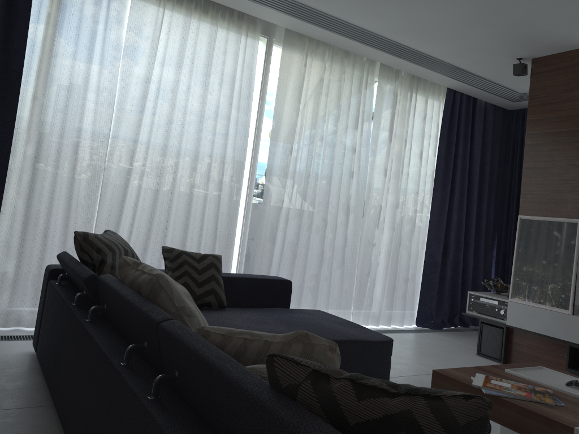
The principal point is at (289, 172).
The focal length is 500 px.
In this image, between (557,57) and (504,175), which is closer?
(557,57)

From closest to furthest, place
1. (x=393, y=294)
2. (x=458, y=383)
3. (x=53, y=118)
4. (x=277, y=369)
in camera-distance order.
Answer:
(x=277, y=369)
(x=458, y=383)
(x=53, y=118)
(x=393, y=294)

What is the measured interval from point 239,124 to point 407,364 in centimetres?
227

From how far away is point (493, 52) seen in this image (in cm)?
424

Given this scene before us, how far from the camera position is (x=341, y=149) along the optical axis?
15.3ft

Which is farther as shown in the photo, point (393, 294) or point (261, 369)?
point (393, 294)

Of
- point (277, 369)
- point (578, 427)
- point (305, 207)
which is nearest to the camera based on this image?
point (277, 369)

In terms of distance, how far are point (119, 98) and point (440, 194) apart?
3436 millimetres

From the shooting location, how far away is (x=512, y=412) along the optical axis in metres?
1.92

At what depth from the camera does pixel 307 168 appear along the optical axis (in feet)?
14.5

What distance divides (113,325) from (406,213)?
12.3 feet

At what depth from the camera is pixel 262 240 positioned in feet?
13.9

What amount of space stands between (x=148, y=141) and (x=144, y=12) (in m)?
0.97

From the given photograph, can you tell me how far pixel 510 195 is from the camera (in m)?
5.82

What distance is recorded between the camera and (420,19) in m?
3.77

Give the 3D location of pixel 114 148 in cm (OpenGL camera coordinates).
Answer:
(-126, 17, -360)

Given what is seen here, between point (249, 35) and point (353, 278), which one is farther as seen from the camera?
point (353, 278)

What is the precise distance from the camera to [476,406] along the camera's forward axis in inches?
30.6

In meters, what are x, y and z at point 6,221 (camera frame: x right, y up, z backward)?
(-1.85, -0.32, -3.27)

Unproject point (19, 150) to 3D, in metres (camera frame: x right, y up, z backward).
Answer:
(-1.78, 0.15, -3.30)

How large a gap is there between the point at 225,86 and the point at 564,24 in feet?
8.42

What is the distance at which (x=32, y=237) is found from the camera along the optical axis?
11.0ft

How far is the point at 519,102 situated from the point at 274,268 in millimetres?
3414
